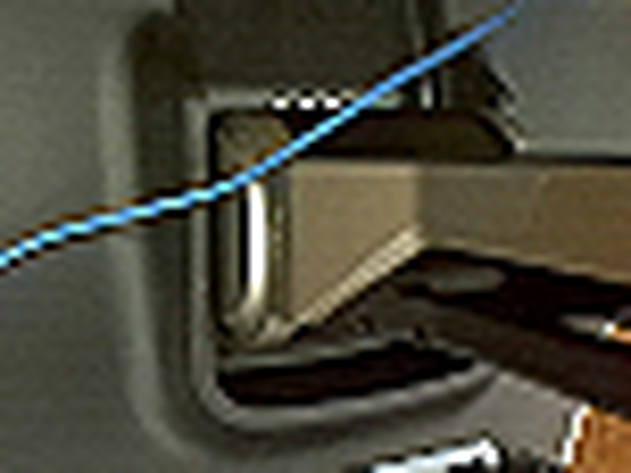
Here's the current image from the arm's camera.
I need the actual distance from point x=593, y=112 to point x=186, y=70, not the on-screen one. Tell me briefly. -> Straight-line distance, point x=593, y=112 to point x=186, y=70: 32.1 cm.
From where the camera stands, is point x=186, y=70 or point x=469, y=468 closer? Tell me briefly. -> Comparing how far point x=186, y=70 and point x=469, y=468 are from the camera, the nearer is point x=186, y=70.
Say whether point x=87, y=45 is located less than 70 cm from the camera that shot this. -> Yes.
